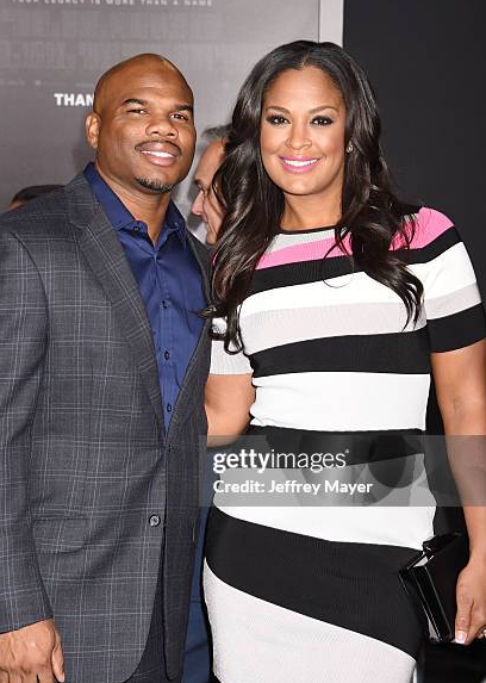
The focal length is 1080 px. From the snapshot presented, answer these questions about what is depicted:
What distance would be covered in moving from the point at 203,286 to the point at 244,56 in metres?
1.98

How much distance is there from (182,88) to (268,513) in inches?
36.7

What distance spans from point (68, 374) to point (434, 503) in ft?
2.60

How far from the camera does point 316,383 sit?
220cm

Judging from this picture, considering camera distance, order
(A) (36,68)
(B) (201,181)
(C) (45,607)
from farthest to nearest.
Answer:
1. (A) (36,68)
2. (B) (201,181)
3. (C) (45,607)

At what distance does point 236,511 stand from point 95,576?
321 mm

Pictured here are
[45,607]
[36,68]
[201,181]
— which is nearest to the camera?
[45,607]

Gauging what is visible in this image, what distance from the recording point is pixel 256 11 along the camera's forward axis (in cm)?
413

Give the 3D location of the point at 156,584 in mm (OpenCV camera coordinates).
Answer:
(-180, 506, 2246)

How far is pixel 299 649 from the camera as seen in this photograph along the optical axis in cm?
218

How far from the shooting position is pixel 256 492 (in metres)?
2.29

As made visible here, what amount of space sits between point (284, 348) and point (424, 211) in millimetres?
412

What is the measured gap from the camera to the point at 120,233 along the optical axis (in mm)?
2296

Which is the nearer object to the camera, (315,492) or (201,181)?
(315,492)

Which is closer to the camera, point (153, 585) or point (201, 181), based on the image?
point (153, 585)

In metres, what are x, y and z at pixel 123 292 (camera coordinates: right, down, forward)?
(-0.24, -0.10, 2.18)

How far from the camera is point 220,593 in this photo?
2.27 meters

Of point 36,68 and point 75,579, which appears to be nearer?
point 75,579

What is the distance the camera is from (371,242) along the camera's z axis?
2237 mm

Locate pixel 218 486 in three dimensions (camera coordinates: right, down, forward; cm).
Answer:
(-5, 32, 238)

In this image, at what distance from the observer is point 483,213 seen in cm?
425

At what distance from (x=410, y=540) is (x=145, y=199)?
0.91 metres

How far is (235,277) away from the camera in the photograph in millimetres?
2370
